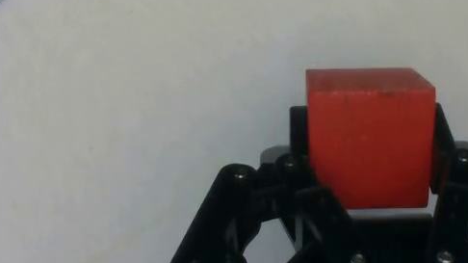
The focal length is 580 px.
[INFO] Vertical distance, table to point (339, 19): 0.0 cm
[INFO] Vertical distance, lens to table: 39.1 cm
